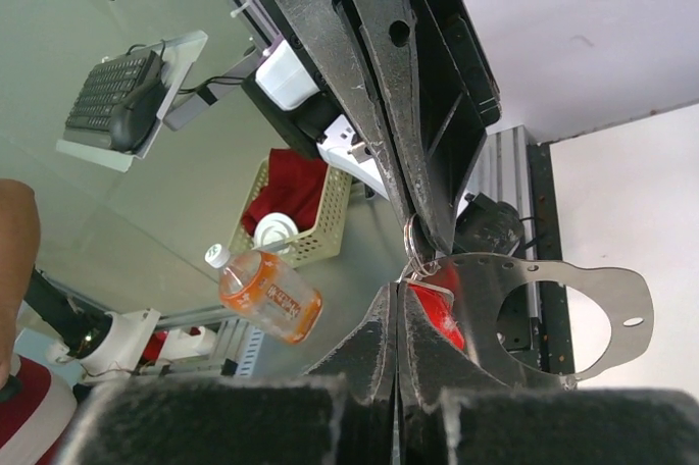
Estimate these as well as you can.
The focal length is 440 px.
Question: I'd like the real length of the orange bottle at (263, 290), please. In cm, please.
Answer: 19.5 cm

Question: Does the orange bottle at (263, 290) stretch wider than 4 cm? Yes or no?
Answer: Yes

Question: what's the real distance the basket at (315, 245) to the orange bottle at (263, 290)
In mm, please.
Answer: 167 mm

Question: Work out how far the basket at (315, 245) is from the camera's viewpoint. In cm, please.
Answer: 76.7 cm

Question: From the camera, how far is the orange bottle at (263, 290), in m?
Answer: 0.619 m

